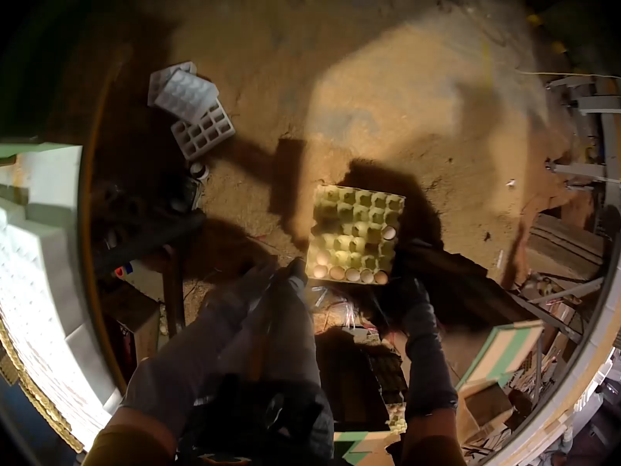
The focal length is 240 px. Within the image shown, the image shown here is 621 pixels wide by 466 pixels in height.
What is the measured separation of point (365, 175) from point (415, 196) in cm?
25.2

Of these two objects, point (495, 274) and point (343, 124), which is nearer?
point (343, 124)

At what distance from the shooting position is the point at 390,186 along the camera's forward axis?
0.999 metres

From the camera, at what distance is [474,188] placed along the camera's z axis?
0.986 meters

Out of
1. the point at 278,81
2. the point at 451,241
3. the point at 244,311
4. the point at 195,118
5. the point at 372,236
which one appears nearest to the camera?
the point at 244,311

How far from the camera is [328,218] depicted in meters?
0.722

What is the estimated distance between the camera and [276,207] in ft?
3.342

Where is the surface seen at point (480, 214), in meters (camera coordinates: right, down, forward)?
(0.883, -0.095, 1.005)

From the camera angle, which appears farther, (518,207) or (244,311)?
(518,207)

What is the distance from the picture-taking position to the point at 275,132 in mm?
955

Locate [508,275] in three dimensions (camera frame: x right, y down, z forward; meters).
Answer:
(1.242, 0.274, 1.099)

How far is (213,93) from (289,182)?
52.1 centimetres

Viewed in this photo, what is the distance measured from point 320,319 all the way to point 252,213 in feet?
1.933

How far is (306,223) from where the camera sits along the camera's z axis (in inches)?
40.15

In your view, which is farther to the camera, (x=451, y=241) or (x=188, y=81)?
(x=451, y=241)

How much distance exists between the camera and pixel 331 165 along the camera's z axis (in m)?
0.977

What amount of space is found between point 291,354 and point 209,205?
2.440 ft

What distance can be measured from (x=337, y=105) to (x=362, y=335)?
110.8cm

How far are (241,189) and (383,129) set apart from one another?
26.88 inches

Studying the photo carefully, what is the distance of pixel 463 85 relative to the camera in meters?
0.878

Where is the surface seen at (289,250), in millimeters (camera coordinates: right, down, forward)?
(-95, 79, 1052)

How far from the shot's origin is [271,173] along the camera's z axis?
100.2 cm

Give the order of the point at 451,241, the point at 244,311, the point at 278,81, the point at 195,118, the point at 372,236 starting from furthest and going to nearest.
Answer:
the point at 451,241, the point at 278,81, the point at 195,118, the point at 372,236, the point at 244,311
